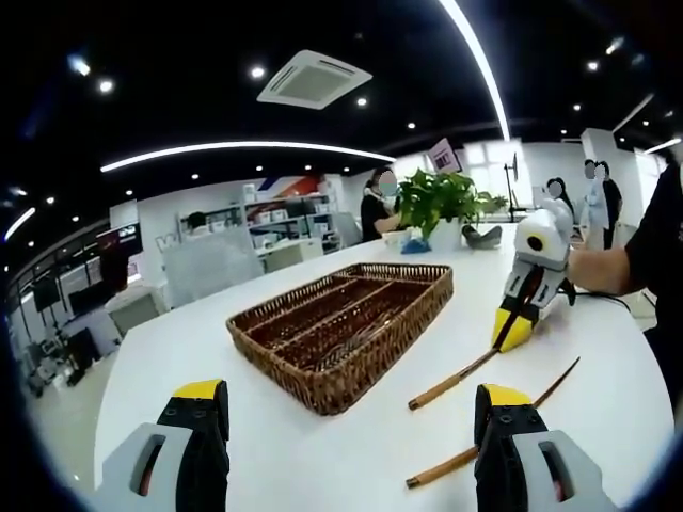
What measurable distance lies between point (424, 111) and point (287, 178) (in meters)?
3.480

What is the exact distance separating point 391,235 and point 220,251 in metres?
0.764

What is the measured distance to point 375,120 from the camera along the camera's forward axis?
128.38 inches

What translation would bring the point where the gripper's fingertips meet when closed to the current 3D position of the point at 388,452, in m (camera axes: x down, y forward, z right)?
(0.080, 0.001, 0.029)

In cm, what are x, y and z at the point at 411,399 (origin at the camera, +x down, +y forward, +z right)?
(11.5, 18.0, 5.3)

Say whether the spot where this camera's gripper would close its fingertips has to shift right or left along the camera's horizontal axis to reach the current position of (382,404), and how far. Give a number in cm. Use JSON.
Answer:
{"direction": "right", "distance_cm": 2.9}

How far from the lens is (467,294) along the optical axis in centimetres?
37.7

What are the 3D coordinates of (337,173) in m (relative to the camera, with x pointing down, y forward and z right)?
(-2.627, 5.455, -0.406)

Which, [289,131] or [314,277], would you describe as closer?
[314,277]

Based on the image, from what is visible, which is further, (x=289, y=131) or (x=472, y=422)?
(x=289, y=131)

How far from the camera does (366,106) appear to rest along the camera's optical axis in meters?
2.749

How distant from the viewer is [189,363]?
0.284 metres

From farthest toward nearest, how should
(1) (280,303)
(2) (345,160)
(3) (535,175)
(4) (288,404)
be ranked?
1. (2) (345,160)
2. (3) (535,175)
3. (1) (280,303)
4. (4) (288,404)

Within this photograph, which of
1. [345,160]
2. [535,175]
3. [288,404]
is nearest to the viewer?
[288,404]

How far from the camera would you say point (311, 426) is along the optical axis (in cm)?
16.5

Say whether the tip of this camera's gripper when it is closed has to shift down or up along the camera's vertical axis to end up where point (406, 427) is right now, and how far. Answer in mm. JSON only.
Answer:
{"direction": "down", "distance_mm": 74}

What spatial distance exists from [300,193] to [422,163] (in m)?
3.021

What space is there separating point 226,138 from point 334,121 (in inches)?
70.05

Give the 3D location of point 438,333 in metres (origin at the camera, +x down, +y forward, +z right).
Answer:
(0.080, 0.282, 0.115)

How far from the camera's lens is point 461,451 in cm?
10.7

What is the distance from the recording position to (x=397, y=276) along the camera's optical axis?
1.596 ft

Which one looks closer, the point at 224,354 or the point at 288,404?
the point at 288,404

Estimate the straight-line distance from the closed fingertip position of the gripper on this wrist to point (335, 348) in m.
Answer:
0.163

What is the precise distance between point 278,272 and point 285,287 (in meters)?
0.322

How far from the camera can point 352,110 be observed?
2.836m

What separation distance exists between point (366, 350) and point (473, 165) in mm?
5071

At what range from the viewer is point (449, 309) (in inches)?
13.36
